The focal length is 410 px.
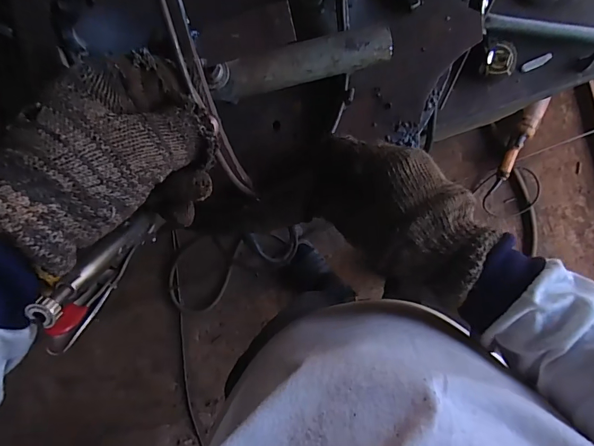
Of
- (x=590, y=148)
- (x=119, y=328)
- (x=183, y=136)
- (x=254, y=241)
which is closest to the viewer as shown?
(x=183, y=136)

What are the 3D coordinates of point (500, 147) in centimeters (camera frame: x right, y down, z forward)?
(59.0, -21.8, 118.3)

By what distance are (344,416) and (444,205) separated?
151 millimetres

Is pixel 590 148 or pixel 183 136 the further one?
pixel 590 148

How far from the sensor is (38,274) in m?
0.213

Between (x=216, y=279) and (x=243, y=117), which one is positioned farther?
(x=216, y=279)

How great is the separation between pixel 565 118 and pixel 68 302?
134.7cm

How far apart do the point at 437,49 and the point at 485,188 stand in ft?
2.983

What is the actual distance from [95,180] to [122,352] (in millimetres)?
1287

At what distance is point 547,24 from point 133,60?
0.666m

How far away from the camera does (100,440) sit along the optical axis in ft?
4.434

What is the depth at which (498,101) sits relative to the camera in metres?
0.681

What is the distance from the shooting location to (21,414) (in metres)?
1.286

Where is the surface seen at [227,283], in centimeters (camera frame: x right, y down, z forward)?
(-21.2, 18.4, 124.9)

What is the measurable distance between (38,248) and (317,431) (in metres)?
0.169

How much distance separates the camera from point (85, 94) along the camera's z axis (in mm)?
219

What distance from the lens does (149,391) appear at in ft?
4.390

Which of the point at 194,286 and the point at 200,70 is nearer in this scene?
the point at 200,70

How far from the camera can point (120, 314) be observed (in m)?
1.325

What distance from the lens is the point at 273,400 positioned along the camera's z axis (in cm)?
23.1

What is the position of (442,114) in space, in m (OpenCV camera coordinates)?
(0.242, -0.180, 0.677)

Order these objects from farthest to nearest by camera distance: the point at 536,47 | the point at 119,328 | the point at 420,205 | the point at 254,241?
the point at 119,328 → the point at 254,241 → the point at 536,47 → the point at 420,205

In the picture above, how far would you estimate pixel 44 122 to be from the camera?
0.679 feet
